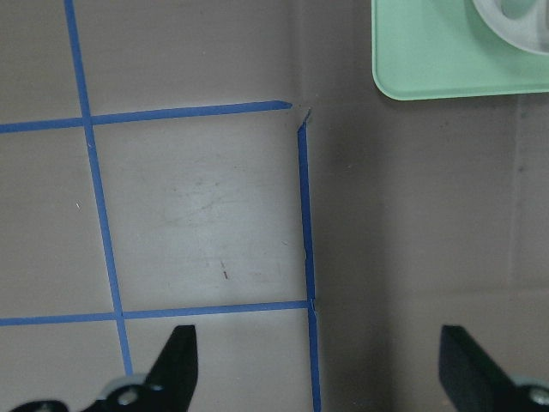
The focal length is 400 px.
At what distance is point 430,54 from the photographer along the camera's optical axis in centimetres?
41.9

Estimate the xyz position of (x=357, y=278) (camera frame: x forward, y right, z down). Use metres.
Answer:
(0.475, 0.096, 0.085)

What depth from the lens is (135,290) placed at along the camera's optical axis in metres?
0.48

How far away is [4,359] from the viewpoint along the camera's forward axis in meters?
0.50

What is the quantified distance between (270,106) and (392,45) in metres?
0.14

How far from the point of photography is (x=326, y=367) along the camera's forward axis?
19.63 inches

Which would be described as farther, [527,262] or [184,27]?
[527,262]

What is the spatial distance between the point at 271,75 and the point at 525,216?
330 millimetres

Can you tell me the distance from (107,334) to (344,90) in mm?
407

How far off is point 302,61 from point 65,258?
14.12 inches

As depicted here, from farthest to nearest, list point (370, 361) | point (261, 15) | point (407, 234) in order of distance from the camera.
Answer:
point (370, 361)
point (407, 234)
point (261, 15)

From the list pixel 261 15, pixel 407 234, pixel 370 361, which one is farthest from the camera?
pixel 370 361

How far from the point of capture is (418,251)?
0.47 metres

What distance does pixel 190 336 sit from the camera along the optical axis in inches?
5.50

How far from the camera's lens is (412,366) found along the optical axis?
496 millimetres

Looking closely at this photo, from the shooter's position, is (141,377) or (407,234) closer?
(407,234)

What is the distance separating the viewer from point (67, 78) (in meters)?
0.43

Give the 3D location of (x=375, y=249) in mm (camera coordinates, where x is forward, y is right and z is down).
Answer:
(467, 116, 49)

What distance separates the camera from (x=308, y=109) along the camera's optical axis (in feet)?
1.43

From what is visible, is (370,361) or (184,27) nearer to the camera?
(184,27)

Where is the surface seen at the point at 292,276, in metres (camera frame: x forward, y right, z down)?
(0.475, 0.019, 0.083)

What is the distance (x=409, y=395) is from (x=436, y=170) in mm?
286

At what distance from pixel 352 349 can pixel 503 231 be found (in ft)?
0.75
